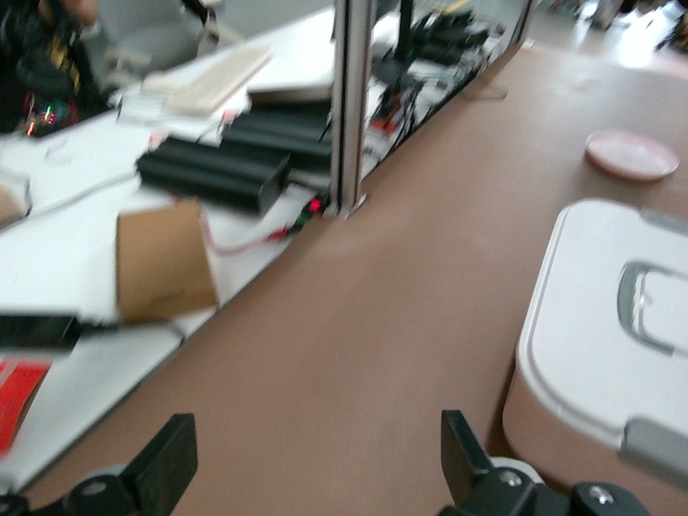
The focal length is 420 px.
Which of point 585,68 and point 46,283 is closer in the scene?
point 46,283

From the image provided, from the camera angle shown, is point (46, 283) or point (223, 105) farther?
point (223, 105)

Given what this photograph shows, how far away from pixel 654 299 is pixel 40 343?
2.160 ft

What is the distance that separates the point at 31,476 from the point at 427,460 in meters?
0.39

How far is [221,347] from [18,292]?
0.984 feet

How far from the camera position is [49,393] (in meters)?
0.46

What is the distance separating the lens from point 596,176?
0.86m

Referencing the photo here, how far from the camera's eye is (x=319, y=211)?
725 millimetres

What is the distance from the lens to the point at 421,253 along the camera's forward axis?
664 mm

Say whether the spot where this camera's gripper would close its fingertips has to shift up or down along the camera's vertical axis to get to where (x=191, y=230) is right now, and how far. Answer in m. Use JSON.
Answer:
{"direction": "up", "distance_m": 0.108}

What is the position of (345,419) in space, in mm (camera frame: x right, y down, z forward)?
(-2, 175, 462)

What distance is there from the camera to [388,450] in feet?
1.44

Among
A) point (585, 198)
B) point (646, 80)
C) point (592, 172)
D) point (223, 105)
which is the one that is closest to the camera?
point (585, 198)

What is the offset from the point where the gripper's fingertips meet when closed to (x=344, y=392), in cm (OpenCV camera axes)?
(0.7, 9.0, 32.2)

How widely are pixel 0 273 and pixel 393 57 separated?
3.677ft

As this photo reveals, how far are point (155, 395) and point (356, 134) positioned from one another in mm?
443

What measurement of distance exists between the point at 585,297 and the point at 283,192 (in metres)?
0.52

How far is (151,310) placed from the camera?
1.705 ft

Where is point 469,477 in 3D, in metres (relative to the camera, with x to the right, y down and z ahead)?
(0.033, 0.059, 0.113)

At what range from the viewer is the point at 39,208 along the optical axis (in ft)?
2.29

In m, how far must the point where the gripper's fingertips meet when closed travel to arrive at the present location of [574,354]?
0.27

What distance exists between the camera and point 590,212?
50.0 cm

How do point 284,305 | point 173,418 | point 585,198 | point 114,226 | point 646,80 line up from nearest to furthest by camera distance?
point 173,418
point 284,305
point 114,226
point 585,198
point 646,80

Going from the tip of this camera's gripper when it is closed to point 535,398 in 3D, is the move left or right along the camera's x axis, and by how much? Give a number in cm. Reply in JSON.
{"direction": "right", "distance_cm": 15.8}

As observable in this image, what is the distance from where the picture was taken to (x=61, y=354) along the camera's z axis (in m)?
0.49

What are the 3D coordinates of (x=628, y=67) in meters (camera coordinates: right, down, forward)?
(0.942, -0.655, 1.384)

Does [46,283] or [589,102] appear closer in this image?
[46,283]
